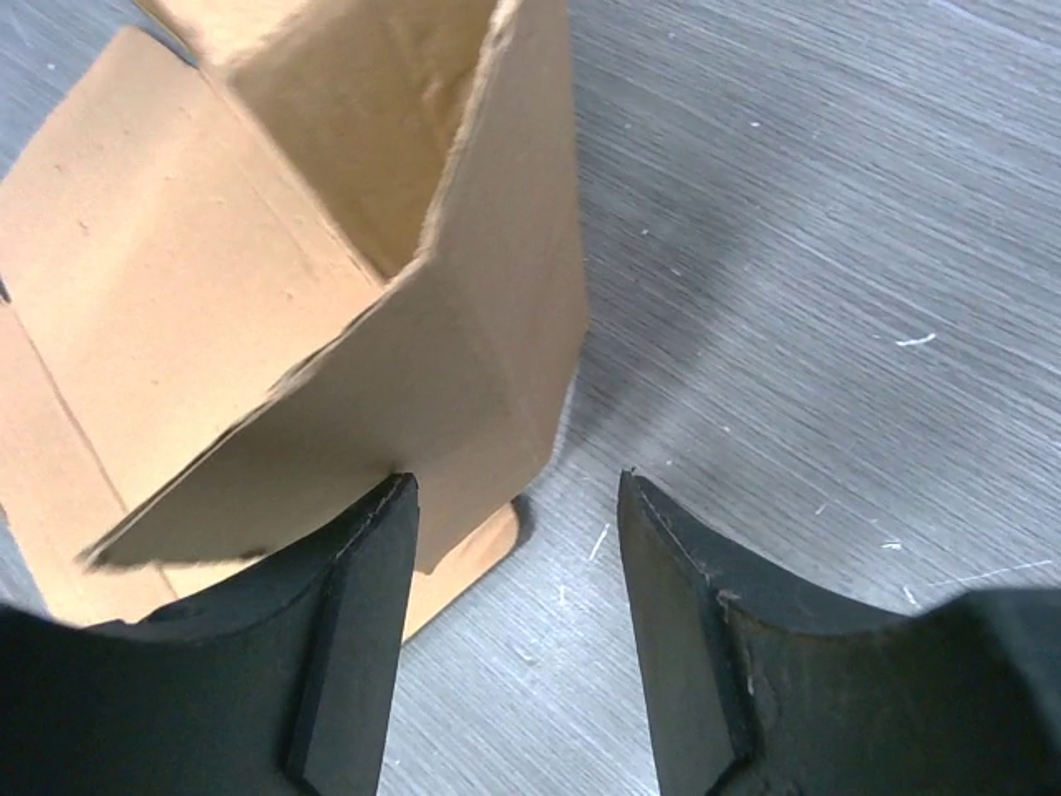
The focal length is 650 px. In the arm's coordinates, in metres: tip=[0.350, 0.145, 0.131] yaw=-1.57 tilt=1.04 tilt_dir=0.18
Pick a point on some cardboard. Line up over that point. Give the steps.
Cardboard: pixel (292, 261)
Going straight down, the gripper lands at: (601, 490)
Gap right in the picture ≈ -0.150 m
Gap up in the picture ≈ 0.112 m
Picture right, in the arm's axes = (cos(yaw), sin(yaw)) = (cos(-1.57), sin(-1.57)) = (0.001, -1.000)
Picture up, in the arm's axes = (-sin(yaw), cos(yaw)) = (1.000, 0.001)
Move = gap right · picture right + gap up · picture up = -0.150 · (0.001, -1.000) + 0.112 · (1.000, 0.001) = (0.112, 0.150) m
Target = tip + move = (0.350, 0.145) + (0.112, 0.150) = (0.462, 0.295) m
Distance to move = √(0.112² + 0.150²) = 0.187 m
Already lined up (within 0.02 m)? 0.187 ≥ 0.02, so no
